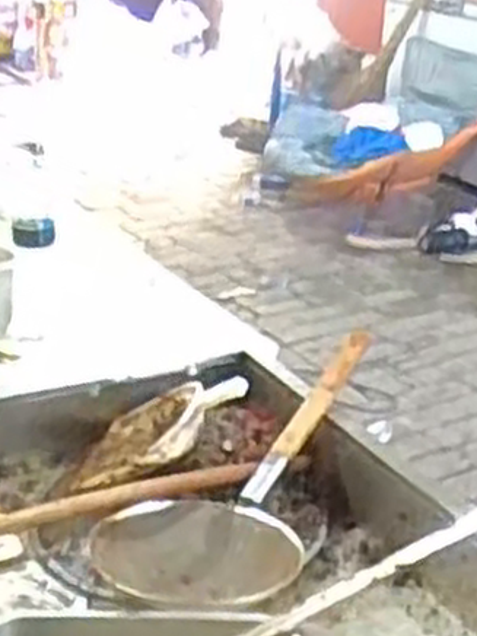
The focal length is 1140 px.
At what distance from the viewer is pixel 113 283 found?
240.7 cm

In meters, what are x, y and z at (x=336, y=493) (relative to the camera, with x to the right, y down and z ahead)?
(0.157, 0.283, 1.822)

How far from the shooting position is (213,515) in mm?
1712

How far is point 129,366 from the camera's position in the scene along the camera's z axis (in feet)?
7.327

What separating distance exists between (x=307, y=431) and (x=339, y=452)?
0.062 m

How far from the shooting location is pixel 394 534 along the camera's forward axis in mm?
1696

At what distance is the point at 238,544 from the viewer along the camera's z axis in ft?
5.561

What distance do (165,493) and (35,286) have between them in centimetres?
70.5

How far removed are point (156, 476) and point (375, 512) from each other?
0.345 metres

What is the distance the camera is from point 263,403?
6.284 feet

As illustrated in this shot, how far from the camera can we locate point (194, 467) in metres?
1.785

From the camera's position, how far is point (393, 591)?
1649 mm

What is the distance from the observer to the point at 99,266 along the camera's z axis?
2.447 meters

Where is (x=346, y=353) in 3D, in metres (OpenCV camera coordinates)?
(0.179, 0.061, 1.902)

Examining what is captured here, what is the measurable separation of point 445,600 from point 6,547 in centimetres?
65.3

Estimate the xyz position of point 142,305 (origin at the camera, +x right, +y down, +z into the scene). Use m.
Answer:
(-0.201, -0.024, 2.381)

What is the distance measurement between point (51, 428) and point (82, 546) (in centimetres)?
27.1
